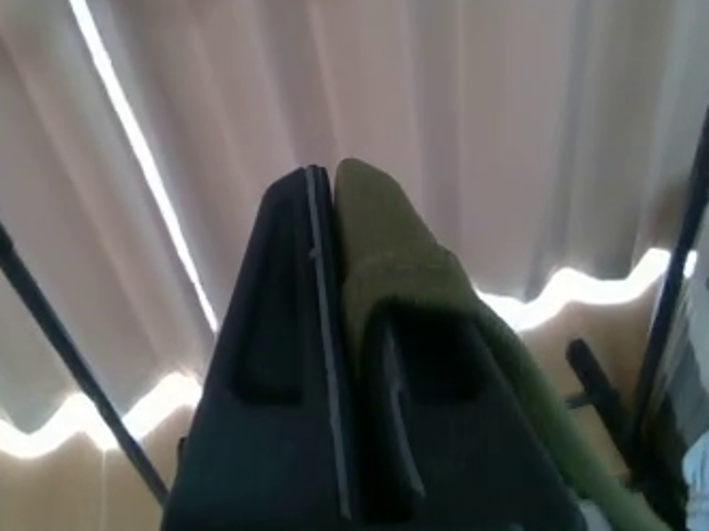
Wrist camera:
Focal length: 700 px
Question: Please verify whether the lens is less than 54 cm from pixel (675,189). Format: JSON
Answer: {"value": false}

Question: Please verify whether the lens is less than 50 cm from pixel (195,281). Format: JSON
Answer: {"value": false}

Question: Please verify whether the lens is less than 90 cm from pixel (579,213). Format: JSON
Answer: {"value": false}

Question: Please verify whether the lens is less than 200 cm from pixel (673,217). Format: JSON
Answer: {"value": true}

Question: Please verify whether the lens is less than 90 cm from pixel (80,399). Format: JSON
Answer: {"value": false}

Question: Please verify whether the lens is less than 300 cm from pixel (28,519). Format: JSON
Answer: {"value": true}

